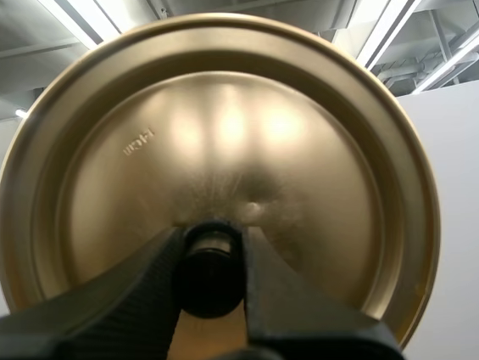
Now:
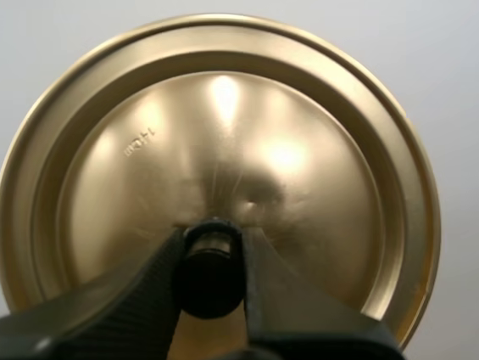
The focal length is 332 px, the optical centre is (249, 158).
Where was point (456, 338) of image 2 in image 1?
out of view
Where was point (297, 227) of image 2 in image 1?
moved
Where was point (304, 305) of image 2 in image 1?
on the gripper
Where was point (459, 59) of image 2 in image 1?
[457, 211]
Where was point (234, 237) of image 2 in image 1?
on the gripper
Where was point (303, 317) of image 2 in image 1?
on the gripper
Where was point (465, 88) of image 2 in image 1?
[465, 237]
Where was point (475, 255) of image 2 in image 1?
out of view
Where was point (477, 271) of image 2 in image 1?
out of view
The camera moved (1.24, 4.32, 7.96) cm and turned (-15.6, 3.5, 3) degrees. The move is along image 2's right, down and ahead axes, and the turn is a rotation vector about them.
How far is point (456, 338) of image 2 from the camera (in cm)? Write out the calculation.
Match in image 1: out of view, so can't triangulate
Depth ≈ 37.3 cm
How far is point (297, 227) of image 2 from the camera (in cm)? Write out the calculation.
Match in image 1: it moved, so can't triangulate
Depth ≈ 14.7 cm
